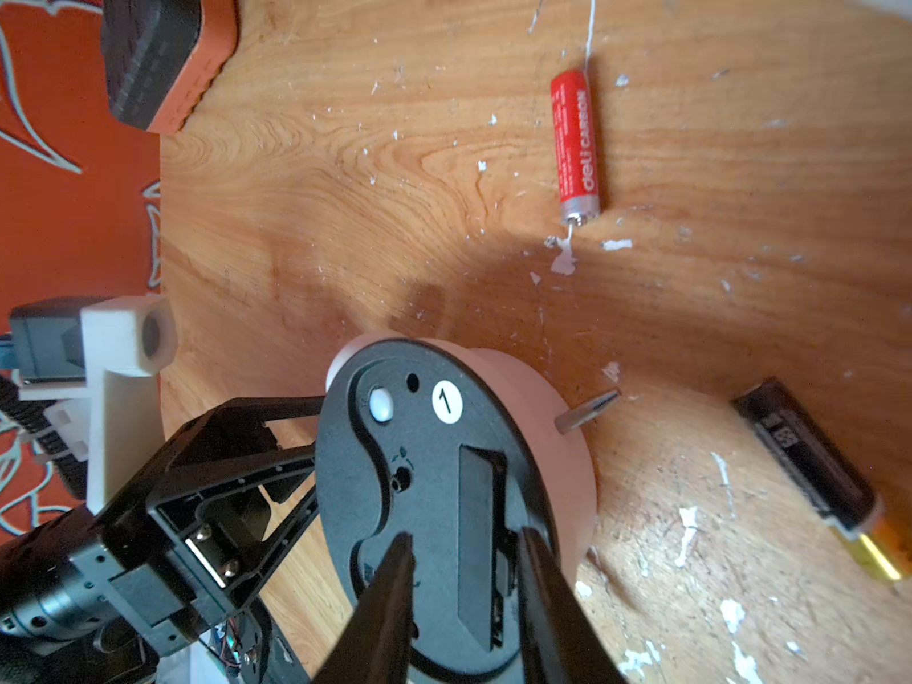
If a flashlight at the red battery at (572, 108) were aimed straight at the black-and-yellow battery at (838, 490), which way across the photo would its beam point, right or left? Right
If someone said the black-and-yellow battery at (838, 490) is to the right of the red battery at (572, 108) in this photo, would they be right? Yes
